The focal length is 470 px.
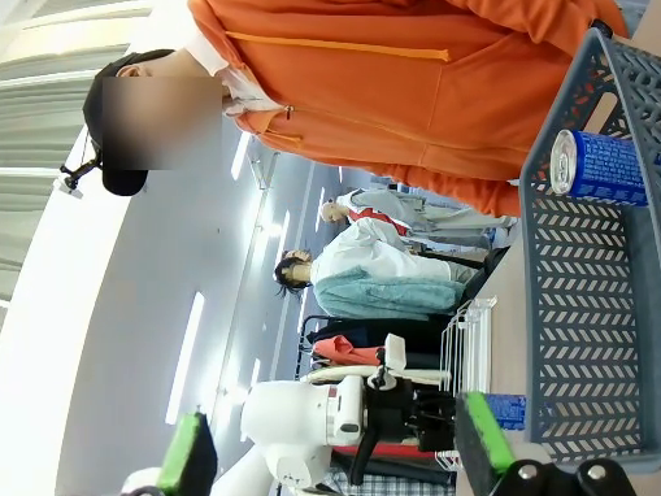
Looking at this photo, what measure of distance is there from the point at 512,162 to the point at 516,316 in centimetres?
36.3

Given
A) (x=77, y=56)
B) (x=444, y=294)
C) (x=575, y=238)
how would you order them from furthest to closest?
(x=77, y=56) → (x=444, y=294) → (x=575, y=238)

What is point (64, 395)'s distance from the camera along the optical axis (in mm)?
1902

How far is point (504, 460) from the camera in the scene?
0.334 feet

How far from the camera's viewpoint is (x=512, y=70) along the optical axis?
1.880 ft

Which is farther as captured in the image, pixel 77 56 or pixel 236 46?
pixel 77 56

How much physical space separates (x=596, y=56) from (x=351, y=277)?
5.655 ft

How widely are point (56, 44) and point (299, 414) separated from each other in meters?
3.563

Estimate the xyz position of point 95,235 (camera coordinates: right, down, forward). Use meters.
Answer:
(-1.210, -0.063, 2.216)

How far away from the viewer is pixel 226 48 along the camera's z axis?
1.996ft

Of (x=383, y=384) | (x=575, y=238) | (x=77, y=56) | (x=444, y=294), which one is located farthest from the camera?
(x=77, y=56)

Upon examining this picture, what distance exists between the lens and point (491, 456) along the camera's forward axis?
104 mm

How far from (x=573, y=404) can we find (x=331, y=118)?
49.8 cm

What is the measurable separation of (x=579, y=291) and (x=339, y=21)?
435mm

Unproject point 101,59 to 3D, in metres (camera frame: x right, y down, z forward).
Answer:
(-1.633, -1.338, 2.888)

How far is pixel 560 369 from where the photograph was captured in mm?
389

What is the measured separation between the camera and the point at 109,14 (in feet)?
9.962

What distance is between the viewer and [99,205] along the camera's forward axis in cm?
228.6

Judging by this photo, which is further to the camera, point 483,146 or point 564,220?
point 483,146

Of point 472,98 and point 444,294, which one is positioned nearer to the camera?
point 472,98

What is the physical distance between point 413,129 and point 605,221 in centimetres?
29.6

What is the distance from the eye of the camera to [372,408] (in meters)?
0.592

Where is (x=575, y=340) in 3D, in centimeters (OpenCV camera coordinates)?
(23.2, 8.8, 39.8)
